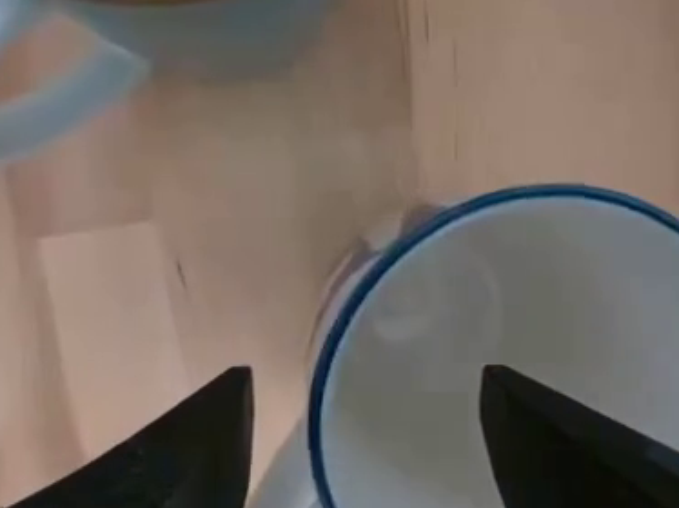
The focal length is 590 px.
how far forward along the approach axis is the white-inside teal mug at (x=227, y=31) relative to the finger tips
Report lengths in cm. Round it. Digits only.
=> 12
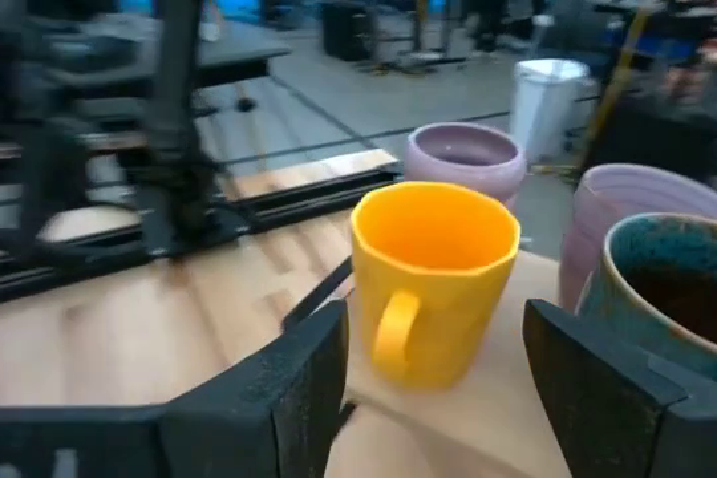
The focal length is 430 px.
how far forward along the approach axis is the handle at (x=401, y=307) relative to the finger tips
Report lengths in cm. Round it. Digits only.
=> 7
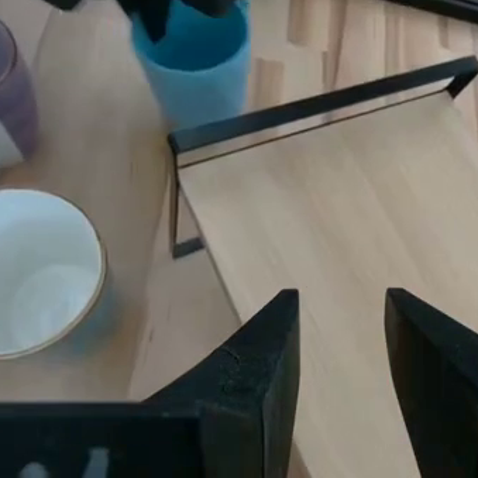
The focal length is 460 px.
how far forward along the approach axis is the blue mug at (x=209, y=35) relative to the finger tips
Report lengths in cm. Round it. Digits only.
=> 31
